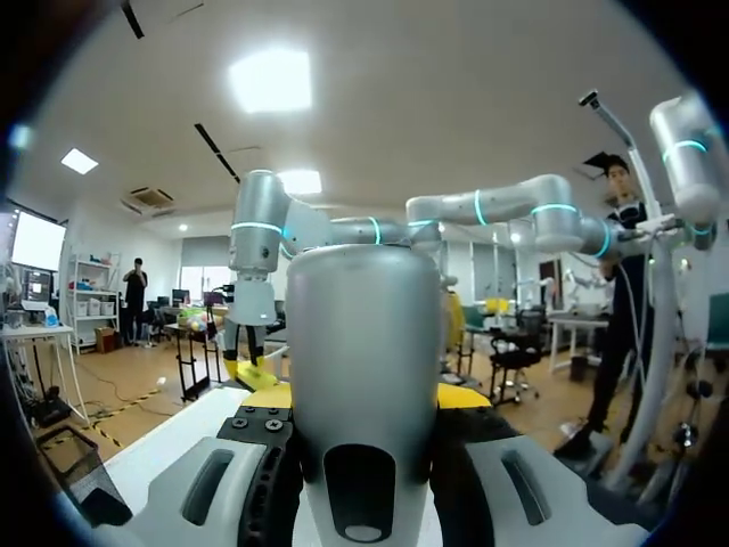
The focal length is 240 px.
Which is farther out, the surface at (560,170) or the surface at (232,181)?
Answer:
the surface at (232,181)
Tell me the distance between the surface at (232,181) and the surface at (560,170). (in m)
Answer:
about 4.53 m
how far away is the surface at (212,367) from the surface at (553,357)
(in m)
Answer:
about 4.57 m
